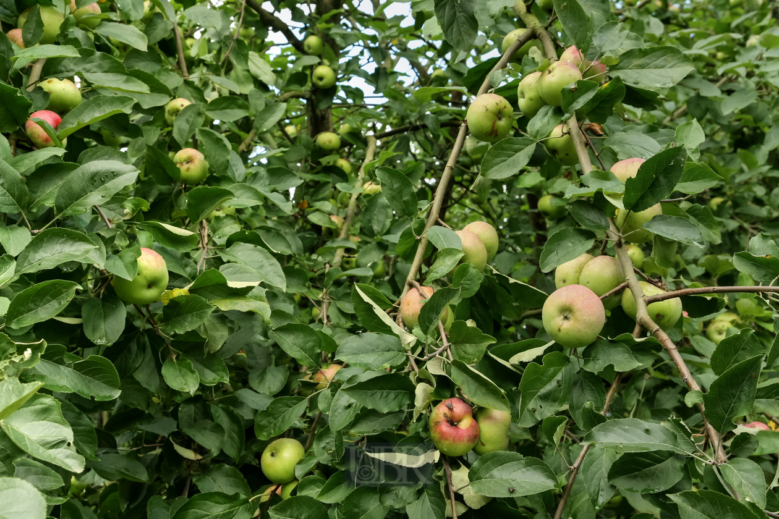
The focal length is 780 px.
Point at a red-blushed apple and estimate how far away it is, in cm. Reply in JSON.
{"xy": [573, 316], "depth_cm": 82.8}
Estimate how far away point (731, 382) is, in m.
0.708
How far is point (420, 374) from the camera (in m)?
0.802
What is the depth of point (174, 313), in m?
0.914
